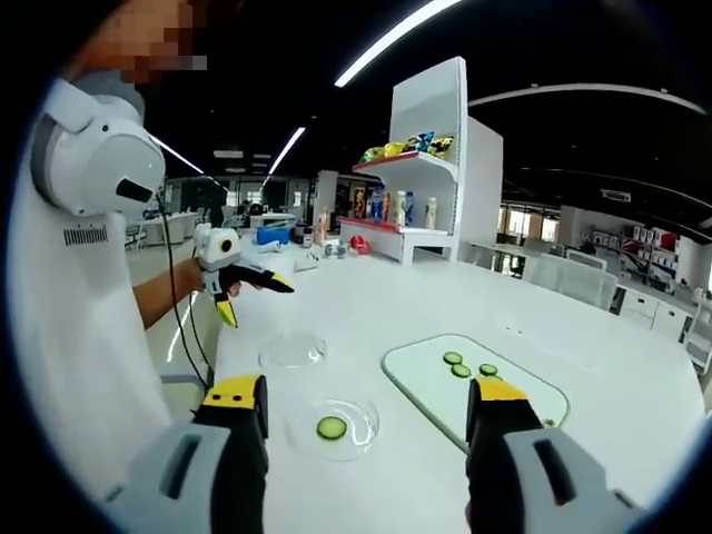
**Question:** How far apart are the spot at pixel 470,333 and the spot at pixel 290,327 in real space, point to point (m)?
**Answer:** 0.376

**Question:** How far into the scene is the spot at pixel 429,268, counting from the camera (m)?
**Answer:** 1.049

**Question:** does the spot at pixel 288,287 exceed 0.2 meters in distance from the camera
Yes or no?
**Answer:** yes

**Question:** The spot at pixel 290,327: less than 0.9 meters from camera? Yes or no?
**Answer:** yes

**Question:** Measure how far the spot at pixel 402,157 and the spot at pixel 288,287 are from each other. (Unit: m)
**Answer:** 0.962

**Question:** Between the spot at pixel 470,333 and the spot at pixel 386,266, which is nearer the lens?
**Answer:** spot at pixel 470,333

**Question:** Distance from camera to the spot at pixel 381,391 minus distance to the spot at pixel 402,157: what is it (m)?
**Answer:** -0.800

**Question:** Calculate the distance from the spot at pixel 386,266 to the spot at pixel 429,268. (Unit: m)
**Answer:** 0.205

